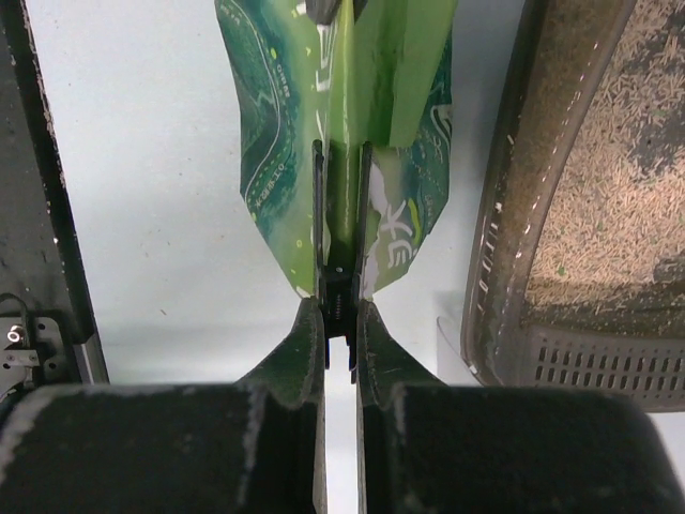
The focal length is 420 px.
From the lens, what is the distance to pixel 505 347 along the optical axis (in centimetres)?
30.3

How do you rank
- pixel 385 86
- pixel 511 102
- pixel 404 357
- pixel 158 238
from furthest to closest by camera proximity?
1. pixel 158 238
2. pixel 511 102
3. pixel 385 86
4. pixel 404 357

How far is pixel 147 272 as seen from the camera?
1.177 feet

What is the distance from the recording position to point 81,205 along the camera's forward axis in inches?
13.25

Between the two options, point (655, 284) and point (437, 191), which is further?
point (655, 284)

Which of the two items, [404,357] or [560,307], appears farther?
[560,307]

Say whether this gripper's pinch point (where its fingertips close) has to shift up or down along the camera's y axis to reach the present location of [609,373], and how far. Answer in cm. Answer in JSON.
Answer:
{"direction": "down", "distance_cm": 7.2}

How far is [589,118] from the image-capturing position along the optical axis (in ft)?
1.061

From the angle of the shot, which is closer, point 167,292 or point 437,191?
point 437,191

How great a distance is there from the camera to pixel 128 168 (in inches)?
12.90

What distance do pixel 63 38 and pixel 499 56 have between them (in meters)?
0.315

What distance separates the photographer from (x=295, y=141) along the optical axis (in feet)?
0.629

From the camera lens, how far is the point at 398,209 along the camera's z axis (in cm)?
20.0

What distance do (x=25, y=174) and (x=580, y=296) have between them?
0.477m

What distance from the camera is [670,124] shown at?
1.074 feet

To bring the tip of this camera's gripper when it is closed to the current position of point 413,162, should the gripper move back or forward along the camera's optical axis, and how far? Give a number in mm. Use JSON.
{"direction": "forward", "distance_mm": 59}

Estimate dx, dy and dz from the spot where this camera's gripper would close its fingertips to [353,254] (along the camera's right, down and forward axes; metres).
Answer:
(0.003, -0.019, -0.007)

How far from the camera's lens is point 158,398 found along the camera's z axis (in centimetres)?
3.3

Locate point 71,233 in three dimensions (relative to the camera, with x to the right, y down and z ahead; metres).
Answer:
(-0.230, -0.021, 0.345)

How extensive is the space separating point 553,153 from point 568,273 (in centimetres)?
15.6

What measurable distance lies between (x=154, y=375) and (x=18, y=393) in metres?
0.111

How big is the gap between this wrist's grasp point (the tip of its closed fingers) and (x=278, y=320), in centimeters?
24.1

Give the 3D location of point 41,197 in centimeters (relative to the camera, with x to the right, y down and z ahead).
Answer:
(-24.4, -4.9, 32.9)

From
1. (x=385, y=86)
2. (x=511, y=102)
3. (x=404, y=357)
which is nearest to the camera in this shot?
(x=404, y=357)

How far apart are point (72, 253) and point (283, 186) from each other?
24.9 centimetres

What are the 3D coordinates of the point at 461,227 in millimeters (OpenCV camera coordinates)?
(97, -27, 355)

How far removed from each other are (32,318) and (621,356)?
0.493 m
